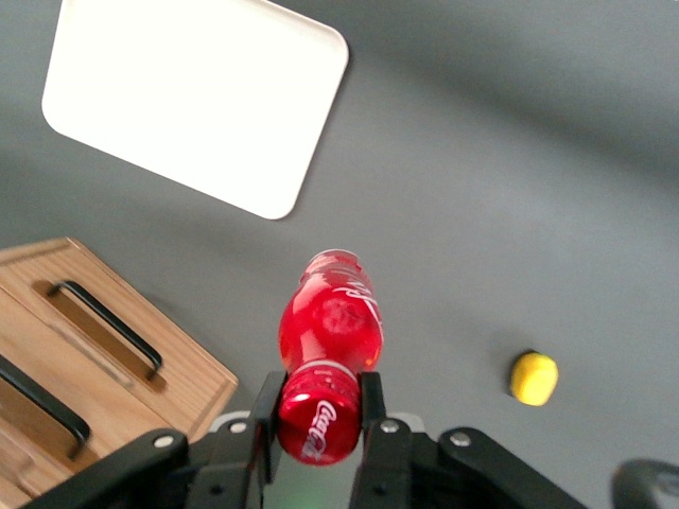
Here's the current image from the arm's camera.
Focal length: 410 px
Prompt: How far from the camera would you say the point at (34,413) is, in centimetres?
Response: ~39.2 cm

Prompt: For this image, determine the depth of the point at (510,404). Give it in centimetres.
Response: ~63.3 cm

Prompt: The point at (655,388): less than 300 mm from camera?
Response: no

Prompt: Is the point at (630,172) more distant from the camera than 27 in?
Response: no

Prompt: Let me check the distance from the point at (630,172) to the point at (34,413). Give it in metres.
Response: ~0.752 m

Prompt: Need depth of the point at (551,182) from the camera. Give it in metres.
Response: ~0.556 m

